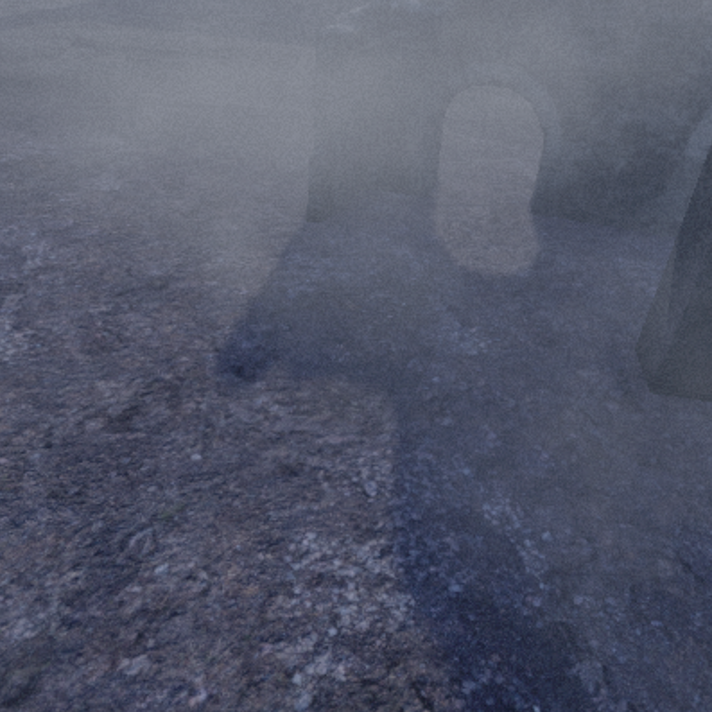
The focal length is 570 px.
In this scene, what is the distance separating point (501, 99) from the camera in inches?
493

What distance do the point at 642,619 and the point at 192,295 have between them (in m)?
3.95

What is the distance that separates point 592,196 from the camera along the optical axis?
6583 millimetres

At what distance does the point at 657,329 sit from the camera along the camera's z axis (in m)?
4.04

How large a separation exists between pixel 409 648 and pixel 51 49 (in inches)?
604

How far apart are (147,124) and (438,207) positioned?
4880 mm

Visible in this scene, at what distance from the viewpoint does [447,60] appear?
6329mm

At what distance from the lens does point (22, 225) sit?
5.85 m

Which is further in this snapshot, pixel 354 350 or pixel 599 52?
pixel 599 52

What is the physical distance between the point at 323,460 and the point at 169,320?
193cm

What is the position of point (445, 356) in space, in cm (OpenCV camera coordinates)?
(68, 2, 427)

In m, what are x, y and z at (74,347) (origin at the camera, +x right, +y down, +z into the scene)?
(-1.94, -0.04, 4.17)

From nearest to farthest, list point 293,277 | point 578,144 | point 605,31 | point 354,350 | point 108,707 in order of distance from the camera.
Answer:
1. point 108,707
2. point 354,350
3. point 293,277
4. point 605,31
5. point 578,144

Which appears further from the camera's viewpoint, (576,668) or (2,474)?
(2,474)

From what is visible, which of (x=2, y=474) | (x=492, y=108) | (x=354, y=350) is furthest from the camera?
(x=492, y=108)

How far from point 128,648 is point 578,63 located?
6.43m

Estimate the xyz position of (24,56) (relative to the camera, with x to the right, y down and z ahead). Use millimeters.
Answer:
(-6665, -5992, 12775)

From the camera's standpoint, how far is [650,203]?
6438mm

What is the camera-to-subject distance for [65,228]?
583 cm

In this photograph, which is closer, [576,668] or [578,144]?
[576,668]

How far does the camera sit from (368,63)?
6452mm

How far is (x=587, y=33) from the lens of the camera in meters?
5.85

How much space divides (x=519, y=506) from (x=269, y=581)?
1387 mm
